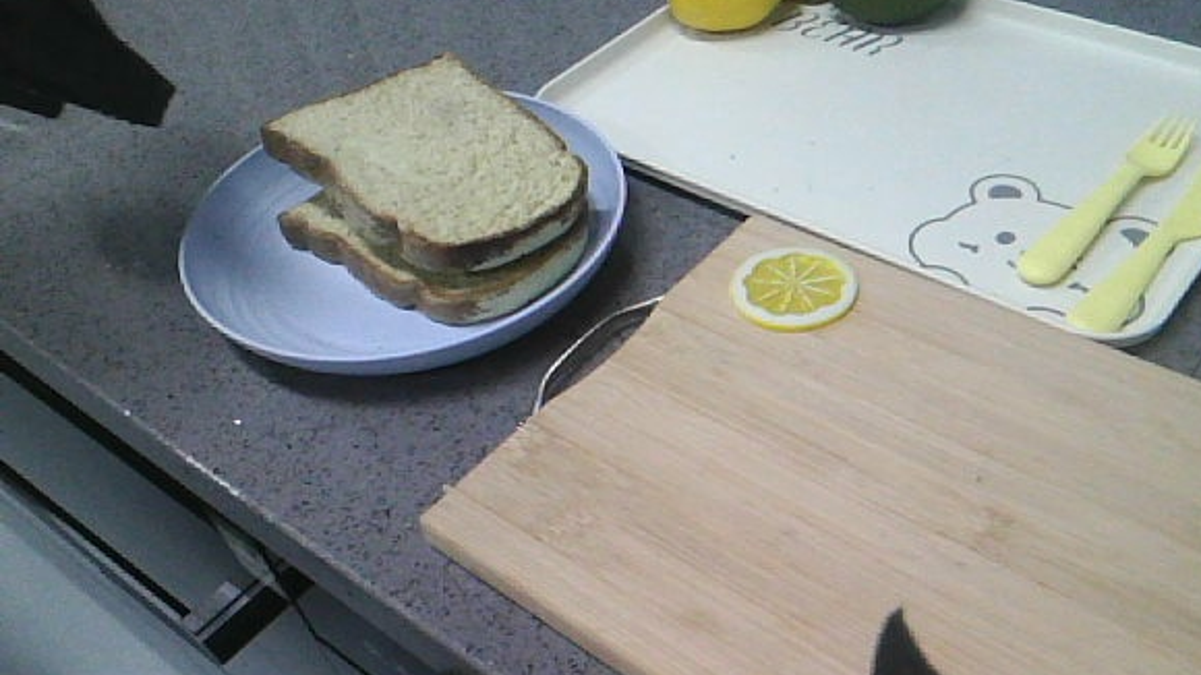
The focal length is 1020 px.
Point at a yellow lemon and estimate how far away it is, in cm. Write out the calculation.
Location: (783, 286)
Edges: (729, 288), (858, 288)
Size in pixels = 858 - 729 = 129 px
Real size ~ 5.9 cm
Depth = focal length * real size / size in pixels = 1020 * 5.9 / 129 = 46.7 cm
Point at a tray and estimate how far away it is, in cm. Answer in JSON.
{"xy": [926, 150], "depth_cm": 56.5}
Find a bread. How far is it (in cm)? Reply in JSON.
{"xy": [444, 172], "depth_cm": 49.1}
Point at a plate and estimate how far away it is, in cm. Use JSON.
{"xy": [293, 307], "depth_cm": 51.6}
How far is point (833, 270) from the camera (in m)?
0.478
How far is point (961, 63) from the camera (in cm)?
62.0
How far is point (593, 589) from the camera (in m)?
0.376
